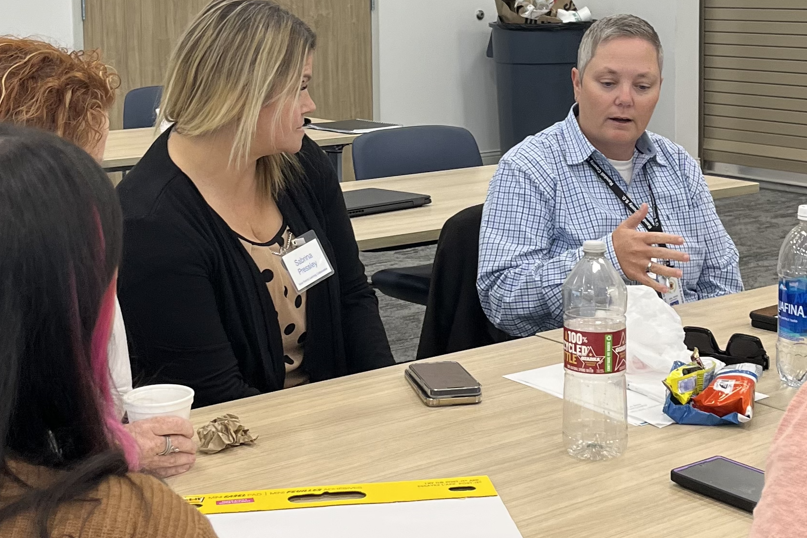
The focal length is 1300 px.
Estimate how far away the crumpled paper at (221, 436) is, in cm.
188.7
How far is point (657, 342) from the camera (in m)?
2.230
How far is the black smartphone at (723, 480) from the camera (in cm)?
170.9
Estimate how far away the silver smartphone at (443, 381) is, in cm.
210.7
